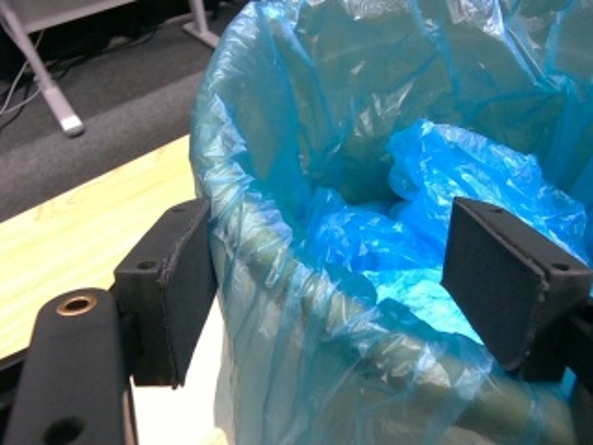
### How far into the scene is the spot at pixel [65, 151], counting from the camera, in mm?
1477mm

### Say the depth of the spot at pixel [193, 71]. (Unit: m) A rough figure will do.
1.81m

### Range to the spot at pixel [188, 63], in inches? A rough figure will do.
73in

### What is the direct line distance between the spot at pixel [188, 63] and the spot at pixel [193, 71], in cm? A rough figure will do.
8cm

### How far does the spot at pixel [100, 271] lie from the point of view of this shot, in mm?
325mm

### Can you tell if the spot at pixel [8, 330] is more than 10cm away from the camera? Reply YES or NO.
YES

